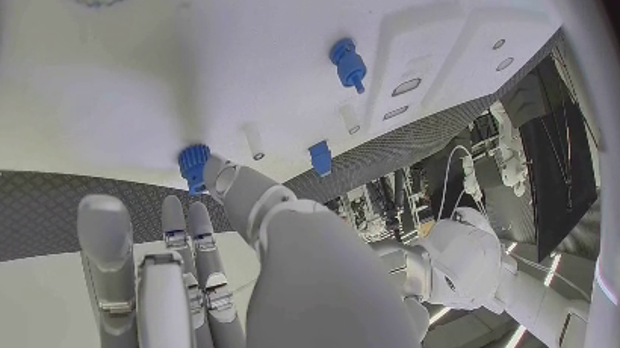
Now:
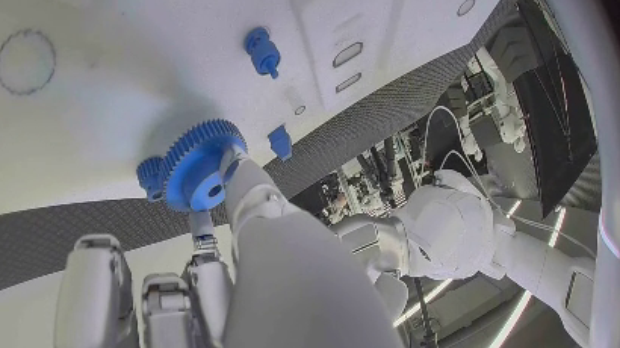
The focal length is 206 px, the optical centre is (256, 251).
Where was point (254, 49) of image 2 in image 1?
[342, 60]
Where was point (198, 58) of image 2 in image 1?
[288, 48]
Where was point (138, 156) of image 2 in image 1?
[184, 141]
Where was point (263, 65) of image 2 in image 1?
[350, 78]
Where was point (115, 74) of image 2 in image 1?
[201, 30]
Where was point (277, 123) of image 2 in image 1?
[320, 138]
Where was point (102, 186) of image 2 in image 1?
[133, 166]
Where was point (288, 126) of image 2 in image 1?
[330, 142]
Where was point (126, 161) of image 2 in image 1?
[168, 144]
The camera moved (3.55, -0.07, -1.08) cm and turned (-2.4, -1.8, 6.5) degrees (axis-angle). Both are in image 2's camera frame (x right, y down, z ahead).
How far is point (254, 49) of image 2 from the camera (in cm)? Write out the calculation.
Match in image 1: (342, 60)
Lens distortion: too large to triangulate
Depth ~ 8.3 cm
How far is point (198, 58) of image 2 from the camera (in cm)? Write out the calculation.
Match in image 1: (288, 48)
Lens distortion: too large to triangulate
Depth ~ 8.0 cm
